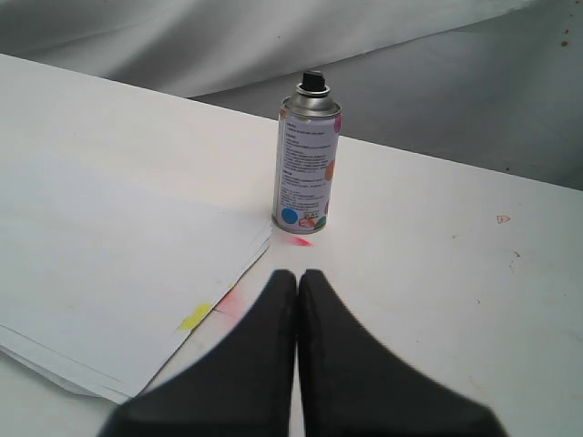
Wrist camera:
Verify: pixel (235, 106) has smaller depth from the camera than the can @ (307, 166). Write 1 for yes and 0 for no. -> 0
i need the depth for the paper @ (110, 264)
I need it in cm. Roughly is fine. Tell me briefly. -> Seen from the camera, the paper @ (110, 264) lies at a depth of 40 centimeters.
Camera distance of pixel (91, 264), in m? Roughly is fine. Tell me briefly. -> Pixel (91, 264) appears at a camera distance of 0.40 meters.
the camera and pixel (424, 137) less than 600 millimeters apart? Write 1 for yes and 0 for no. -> 0
